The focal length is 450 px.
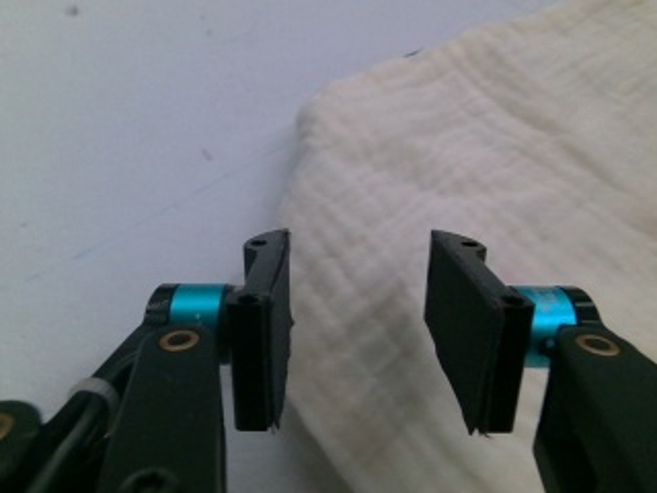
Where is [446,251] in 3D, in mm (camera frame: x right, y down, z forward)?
(25, 1, 94)

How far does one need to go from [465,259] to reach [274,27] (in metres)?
0.16

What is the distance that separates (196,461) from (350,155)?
0.389ft

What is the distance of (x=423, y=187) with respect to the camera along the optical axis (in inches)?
5.98

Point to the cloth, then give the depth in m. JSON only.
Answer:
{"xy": [518, 206], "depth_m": 0.161}

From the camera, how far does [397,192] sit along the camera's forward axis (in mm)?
144

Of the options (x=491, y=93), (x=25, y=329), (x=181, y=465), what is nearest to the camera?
(x=181, y=465)

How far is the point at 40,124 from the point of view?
0.15 meters

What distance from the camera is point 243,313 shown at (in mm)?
71

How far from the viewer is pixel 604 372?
6.3 cm

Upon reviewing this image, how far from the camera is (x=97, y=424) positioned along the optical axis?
6.0 centimetres

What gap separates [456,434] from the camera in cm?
9.2

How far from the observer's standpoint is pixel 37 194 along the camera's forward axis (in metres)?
0.14

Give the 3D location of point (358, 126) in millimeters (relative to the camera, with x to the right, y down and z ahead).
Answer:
(11, -44, 162)

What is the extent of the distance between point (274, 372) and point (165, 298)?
24 millimetres

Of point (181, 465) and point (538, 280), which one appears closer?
point (181, 465)

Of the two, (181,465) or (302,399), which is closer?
(181,465)

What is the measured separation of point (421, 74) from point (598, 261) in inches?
3.98
